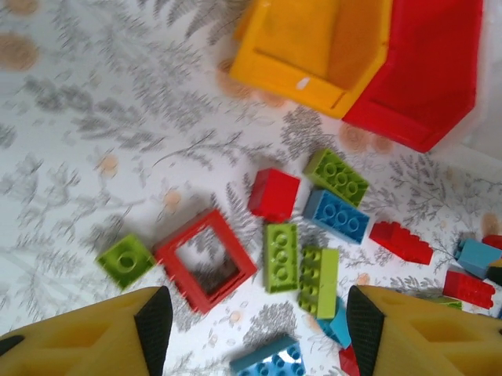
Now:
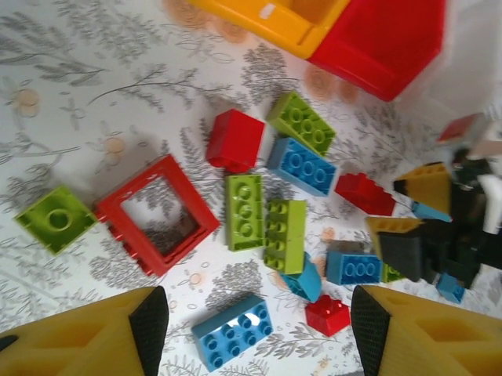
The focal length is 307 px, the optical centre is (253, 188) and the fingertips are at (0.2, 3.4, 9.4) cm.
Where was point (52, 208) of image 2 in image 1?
[122, 252]
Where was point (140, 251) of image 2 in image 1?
[189, 290]
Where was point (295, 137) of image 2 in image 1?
[329, 189]
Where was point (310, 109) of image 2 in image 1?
[343, 163]
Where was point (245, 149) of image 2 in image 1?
[281, 201]
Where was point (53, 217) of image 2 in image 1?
[122, 259]
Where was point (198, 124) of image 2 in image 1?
[242, 179]
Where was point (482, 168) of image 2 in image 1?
out of view
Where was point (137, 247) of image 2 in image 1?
[186, 286]
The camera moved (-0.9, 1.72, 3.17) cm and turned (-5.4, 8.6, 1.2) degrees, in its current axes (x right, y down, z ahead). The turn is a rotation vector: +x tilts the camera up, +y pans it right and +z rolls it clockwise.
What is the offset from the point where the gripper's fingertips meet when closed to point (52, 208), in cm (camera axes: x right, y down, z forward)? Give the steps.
Match in image 1: (122, 252)
Lens distortion: small
With the camera's turn undone = (122, 252) rotated by (5.4, -8.6, -1.2) degrees = (67, 230)
Parallax in y = 230 - 208 = 22 px
Pixels from centre = 230 - 188 = 42 px
Depth = (focal length · move down - pixels from centre · move ahead) / parallax = (307 · 1.72 - 42 · 3.17) / 22 = (528.04 - 133.14) / 22 = 394.9 / 22 = 17.9 cm
Right of the camera = (x - centre x) · depth / focal length = (52 - 253) · 17.9 / 307 = -11.7 cm
Down from the camera = (y - centre y) · depth / focal length = (208 - 188) · 17.9 / 307 = 1.2 cm
Offset = (right, down, depth) - fingertips = (-11.7, 1.2, 17.9) - (0.2, 3.4, 9.4) = (-11.9, -2.2, 8.5) cm
If I closed now, would that point be between the fingertips? no
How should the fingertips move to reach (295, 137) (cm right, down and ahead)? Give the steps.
Match in image 1: (329, 189)
Lens distortion: small
With the camera's turn undone = (329, 189) rotated by (5.4, -8.6, -1.2) degrees = (281, 159)
Parallax in y = 159 - 137 = 22 px
Pixels from centre = 159 - 188 = -29 px
Depth = (focal length · move down - pixels from centre · move ahead) / parallax = (307 · 1.72 - (-29) · 3.17) / 22 = (528.04 - (-91.93)) / 22 = 619.97 / 22 = 28.2 cm
Right of the camera = (x - centre x) · depth / focal length = (295 - 253) · 28.2 / 307 = 3.9 cm
Down from the camera = (y - centre y) · depth / focal length = (137 - 188) · 28.2 / 307 = -4.7 cm
Offset = (right, down, depth) - fingertips = (3.9, -4.7, 28.2) - (0.2, 3.4, 9.4) = (3.7, -8.1, 18.8) cm
If I closed now, would that point be between the fingertips? no
